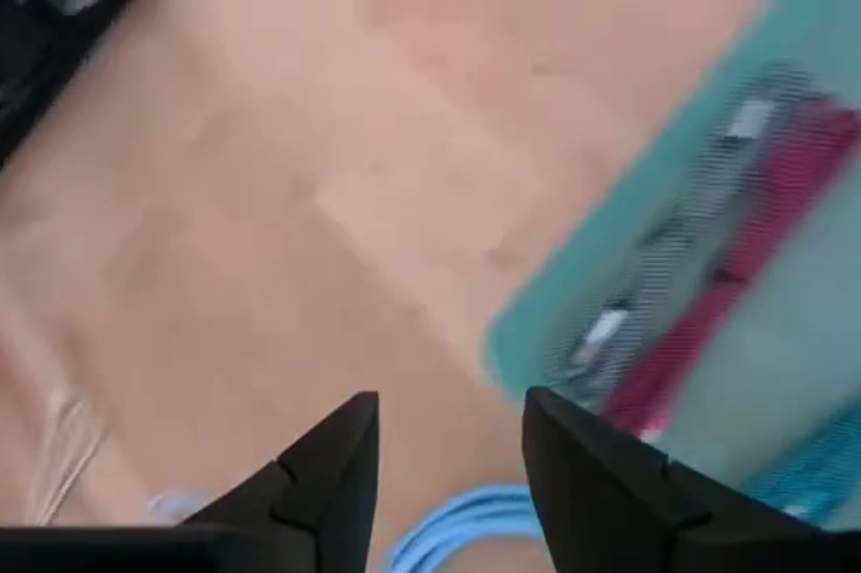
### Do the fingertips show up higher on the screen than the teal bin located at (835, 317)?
no

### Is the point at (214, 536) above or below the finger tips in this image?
below

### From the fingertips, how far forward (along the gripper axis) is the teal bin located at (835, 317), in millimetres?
113 millimetres

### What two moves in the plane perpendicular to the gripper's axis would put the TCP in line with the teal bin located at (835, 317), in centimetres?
right by 16.8 centimetres, down by 2.4 centimetres

